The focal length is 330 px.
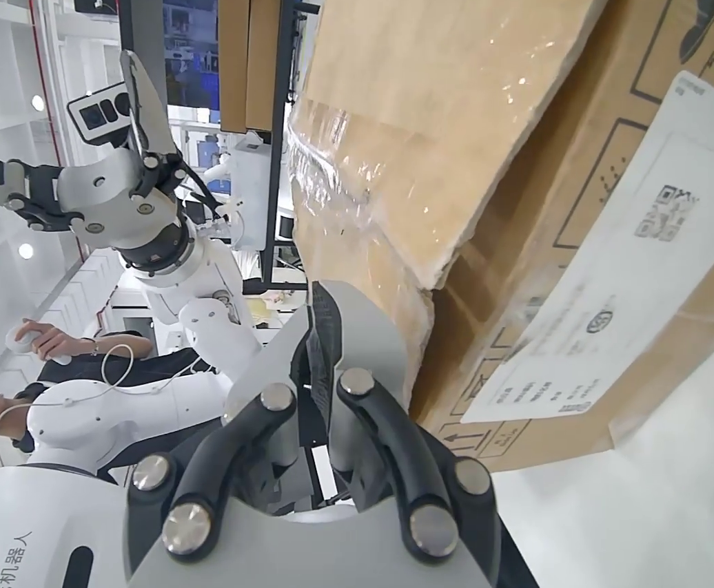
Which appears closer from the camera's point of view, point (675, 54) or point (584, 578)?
point (675, 54)

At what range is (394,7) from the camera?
0.487 ft

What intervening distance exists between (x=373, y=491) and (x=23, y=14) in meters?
5.645

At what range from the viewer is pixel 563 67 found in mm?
75

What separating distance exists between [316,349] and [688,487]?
235 mm

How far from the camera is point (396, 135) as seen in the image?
13.8 centimetres

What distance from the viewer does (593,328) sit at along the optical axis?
5.19 inches

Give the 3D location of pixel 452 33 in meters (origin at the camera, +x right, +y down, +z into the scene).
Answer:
(0.033, -0.088, 0.110)

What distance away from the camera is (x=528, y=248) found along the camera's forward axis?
9.7 cm

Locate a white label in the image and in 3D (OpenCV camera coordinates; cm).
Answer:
(616,269), at (8.5, -0.8, 11.3)

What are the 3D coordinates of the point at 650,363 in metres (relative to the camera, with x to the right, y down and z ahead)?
(0.140, 0.034, 0.164)

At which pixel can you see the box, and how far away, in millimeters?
[444,63], 113 millimeters

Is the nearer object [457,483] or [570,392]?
[457,483]

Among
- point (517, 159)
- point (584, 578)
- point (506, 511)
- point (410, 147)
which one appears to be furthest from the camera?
point (506, 511)

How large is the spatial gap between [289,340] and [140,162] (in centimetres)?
18.6

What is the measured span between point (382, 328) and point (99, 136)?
11.69 inches

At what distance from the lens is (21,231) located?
3.298m

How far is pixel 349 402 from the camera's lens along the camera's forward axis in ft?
0.261

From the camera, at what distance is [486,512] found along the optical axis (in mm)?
64
